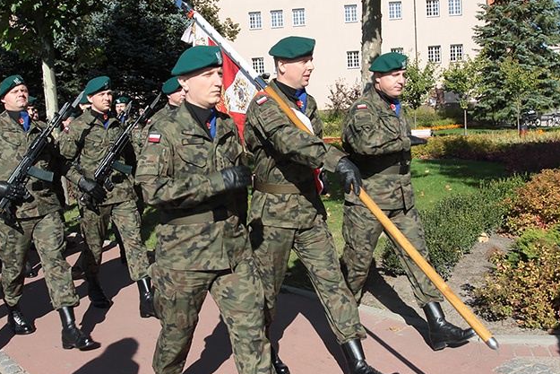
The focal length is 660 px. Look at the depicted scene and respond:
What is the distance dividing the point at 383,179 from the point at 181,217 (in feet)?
6.67

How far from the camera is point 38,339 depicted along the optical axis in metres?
6.20

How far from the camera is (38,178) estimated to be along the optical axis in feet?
20.1

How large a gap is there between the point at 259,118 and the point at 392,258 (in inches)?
123

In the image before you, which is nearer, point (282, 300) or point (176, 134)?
point (176, 134)

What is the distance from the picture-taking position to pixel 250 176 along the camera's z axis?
13.1 ft

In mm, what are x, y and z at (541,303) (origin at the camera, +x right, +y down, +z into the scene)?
(2143, 954, 5400)

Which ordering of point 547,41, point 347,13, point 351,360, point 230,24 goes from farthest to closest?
1. point 347,13
2. point 547,41
3. point 230,24
4. point 351,360

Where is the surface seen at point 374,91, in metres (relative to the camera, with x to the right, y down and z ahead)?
(0.80, -0.82, 5.60)

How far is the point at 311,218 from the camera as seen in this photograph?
4694 millimetres

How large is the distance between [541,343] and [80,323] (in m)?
4.30

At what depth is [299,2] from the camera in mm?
53450

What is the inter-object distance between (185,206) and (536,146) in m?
13.9

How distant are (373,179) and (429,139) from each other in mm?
15812

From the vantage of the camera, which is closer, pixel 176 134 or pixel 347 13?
pixel 176 134

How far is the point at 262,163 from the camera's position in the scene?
15.7 ft

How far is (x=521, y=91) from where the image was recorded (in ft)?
108

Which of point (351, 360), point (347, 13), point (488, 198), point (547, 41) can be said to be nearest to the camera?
point (351, 360)

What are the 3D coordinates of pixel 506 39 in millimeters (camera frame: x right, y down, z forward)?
(13092, -8487, 37840)

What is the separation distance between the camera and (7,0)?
10865mm

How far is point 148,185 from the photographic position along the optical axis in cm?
383

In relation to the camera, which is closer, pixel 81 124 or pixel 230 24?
pixel 81 124

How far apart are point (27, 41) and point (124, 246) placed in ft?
21.0
